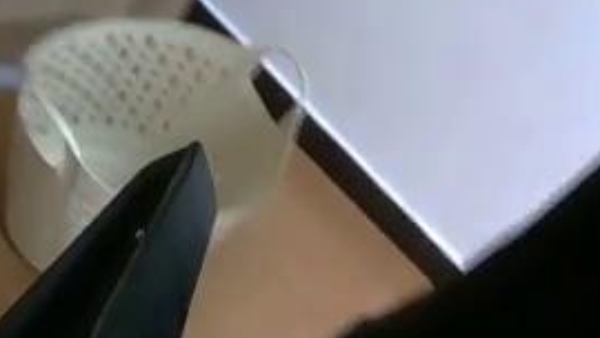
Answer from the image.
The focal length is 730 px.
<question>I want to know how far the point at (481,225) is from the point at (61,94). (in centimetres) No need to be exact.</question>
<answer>Around 90 cm.</answer>
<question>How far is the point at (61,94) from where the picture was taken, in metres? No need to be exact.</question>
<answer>Approximately 1.27 m.</answer>
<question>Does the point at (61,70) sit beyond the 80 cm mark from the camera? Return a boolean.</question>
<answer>True</answer>
